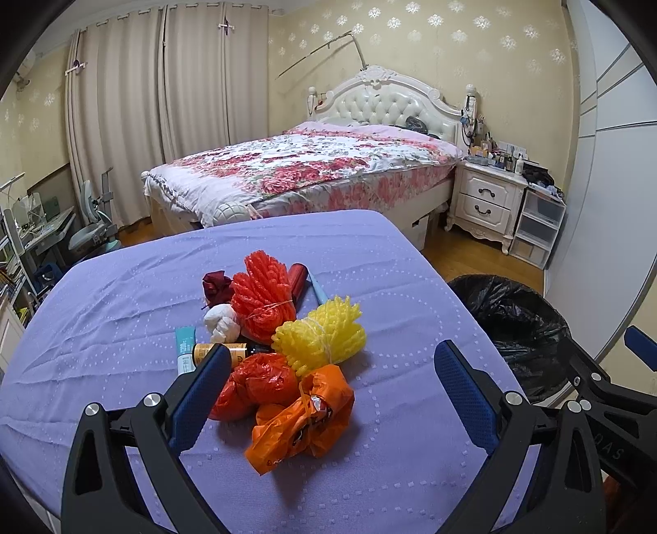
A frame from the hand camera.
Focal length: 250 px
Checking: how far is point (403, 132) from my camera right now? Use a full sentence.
Relative to the camera, point (403, 132) sits at a depth of 159.5 centimetres.
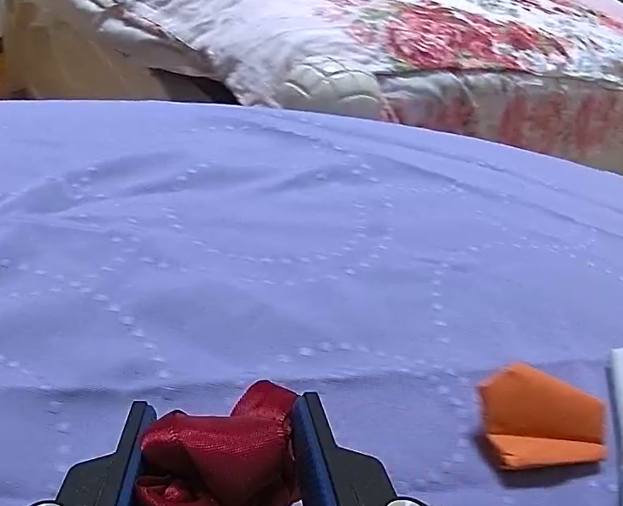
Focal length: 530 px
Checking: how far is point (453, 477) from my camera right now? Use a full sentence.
Relative to the camera, point (453, 477) sits at a depth of 16.1 centimetres.
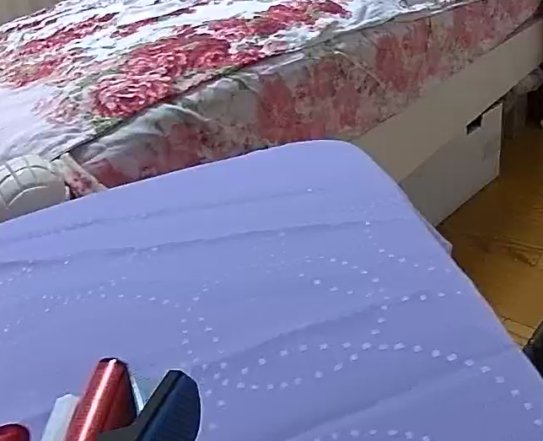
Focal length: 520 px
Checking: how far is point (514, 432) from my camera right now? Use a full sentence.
Relative to the camera, point (514, 432) sits at a depth of 17.0 centimetres.
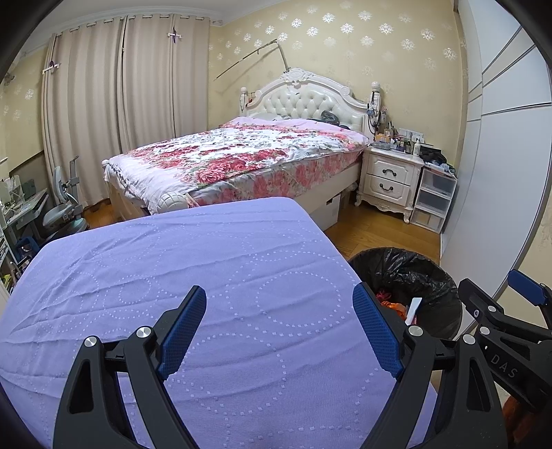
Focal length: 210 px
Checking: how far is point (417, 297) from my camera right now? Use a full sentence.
Relative to the camera, point (417, 297) sits at a depth of 39.2 centimetres.
